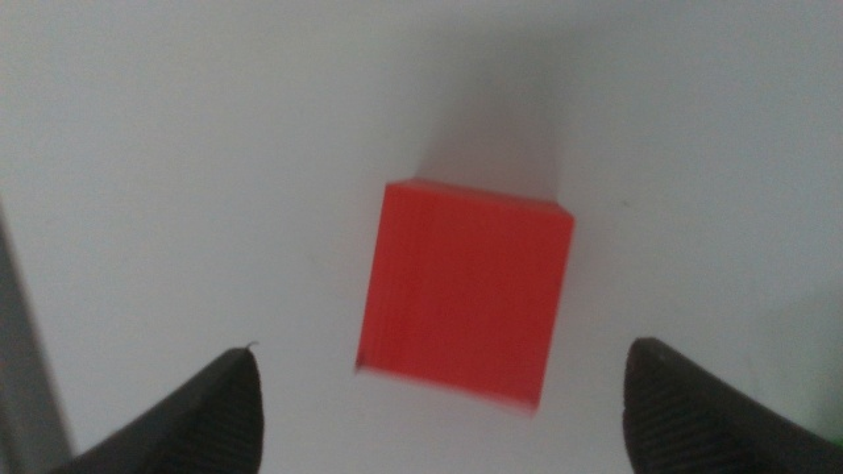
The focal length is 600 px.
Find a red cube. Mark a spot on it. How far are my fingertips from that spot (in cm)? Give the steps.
Where the fingertips would meet: at (440, 392), depth ≈ 11.9 cm
Red cube: at (472, 244), depth ≈ 15.6 cm
Forward = object depth - fingertip depth = 15.6 - 11.9 = 3.7 cm
Right of the fingertips ≈ 0.9 cm
Down from the fingertips ≈ -2.9 cm
Straight-line distance = √(forward² + right² + down²) = √(3.7² + 0.9² + (-2.9)²) = 4.8 cm
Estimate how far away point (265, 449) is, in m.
0.226
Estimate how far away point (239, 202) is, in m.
0.214
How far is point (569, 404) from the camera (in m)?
0.207
